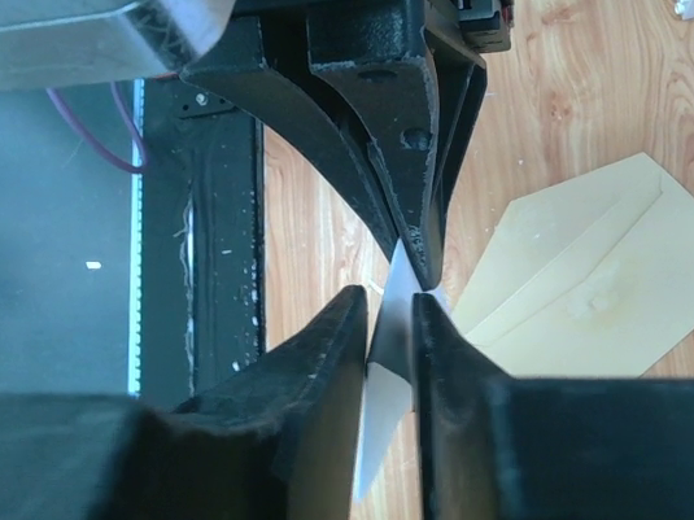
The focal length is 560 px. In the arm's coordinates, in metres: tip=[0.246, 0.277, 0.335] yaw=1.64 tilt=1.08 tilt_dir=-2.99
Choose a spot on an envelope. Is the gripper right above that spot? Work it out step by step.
Envelope: at (611, 265)
Going straight down, the gripper lands at: (466, 333)
Gap right in the image ~ 0.118 m
Gap up in the image ~ 0.054 m
Image right, in the arm's axes = (cos(yaw), sin(yaw)) = (cos(1.64), sin(1.64)) = (-0.069, 0.998)
Image up, in the arm's axes = (-sin(yaw), cos(yaw)) = (-0.998, -0.069)
Move = gap right * image right + gap up * image up = 0.118 * (-0.069, 0.998) + 0.054 * (-0.998, -0.069) = (-0.062, 0.114) m
New position = tip + move = (0.246, 0.277) + (-0.062, 0.114) = (0.184, 0.391) m
Distance to move = sqrt((-0.062)**2 + 0.114**2) = 0.130 m
Lined up (within 0.02 m)? 0.130 >= 0.02, so no
